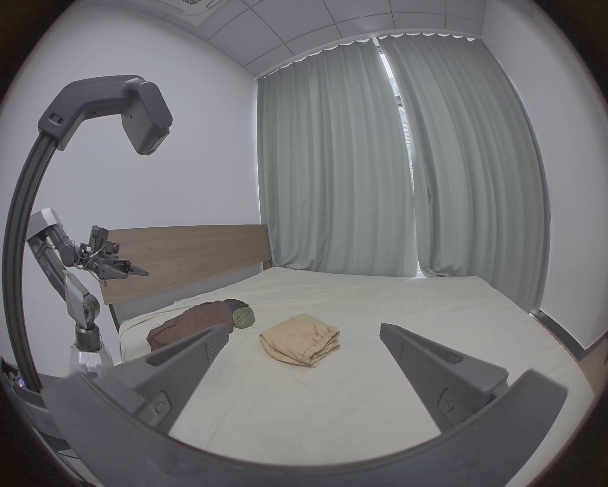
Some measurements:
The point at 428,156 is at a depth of 97.6 cm.
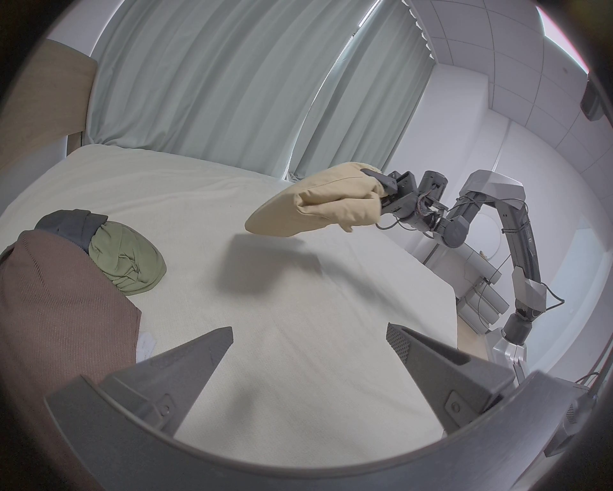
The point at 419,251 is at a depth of 219.4 cm.
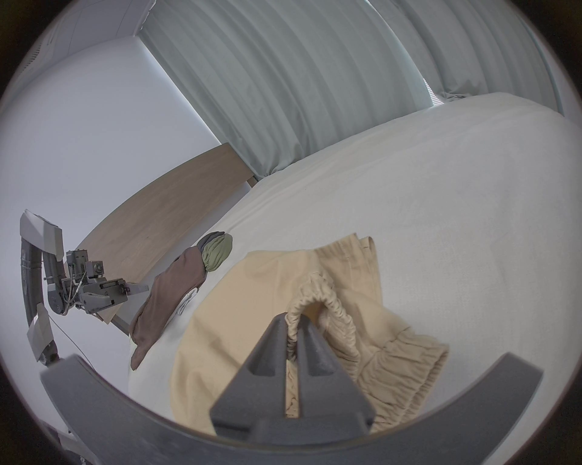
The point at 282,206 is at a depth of 46.8 cm.
